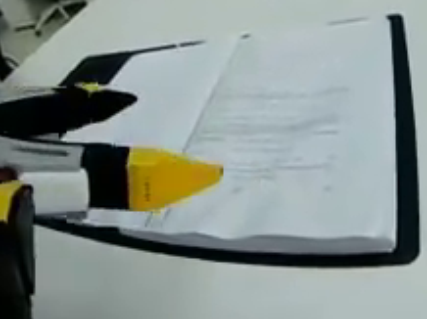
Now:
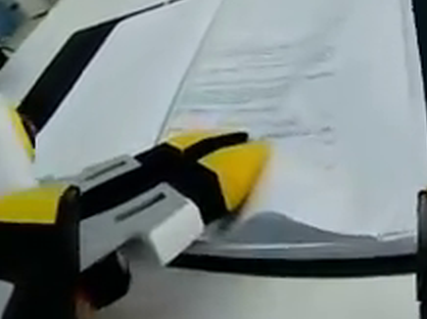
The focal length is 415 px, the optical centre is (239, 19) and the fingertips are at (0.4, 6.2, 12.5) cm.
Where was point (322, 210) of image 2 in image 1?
[318, 219]
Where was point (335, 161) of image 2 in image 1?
[328, 187]
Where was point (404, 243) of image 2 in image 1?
[379, 245]
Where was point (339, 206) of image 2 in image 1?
[332, 218]
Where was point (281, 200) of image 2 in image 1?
[285, 211]
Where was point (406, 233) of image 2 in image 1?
[384, 236]
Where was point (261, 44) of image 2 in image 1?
[268, 91]
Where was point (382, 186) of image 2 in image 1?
[368, 206]
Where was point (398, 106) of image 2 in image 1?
[377, 152]
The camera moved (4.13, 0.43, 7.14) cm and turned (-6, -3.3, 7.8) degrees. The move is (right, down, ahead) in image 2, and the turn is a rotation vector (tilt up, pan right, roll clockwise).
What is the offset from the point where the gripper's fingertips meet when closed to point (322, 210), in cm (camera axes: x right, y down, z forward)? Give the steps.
Same point in image 1: (318, 219)
Lens distortion: too large to triangulate
Estimated depth ≈ 17.9 cm
Right of the camera ≈ 3.9 cm
Down from the camera ≈ 9.1 cm
Offset = (right, down, depth) − fingertips = (3.9, 9.1, 17.9) − (0.4, 6.2, 12.5) = (3.5, 2.9, 5.4) cm
Would closing now pinch that exact spot? no
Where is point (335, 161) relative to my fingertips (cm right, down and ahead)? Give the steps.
Same point in image 1: (328, 187)
Lens distortion: too large to triangulate
Estimated depth ≈ 20.1 cm
Right of the camera ≈ 5.0 cm
Down from the camera ≈ 7.4 cm
Offset = (right, down, depth) − fingertips = (5.0, 7.4, 20.1) − (0.4, 6.2, 12.5) = (4.6, 1.2, 7.6) cm
Would closing now pinch that exact spot? no
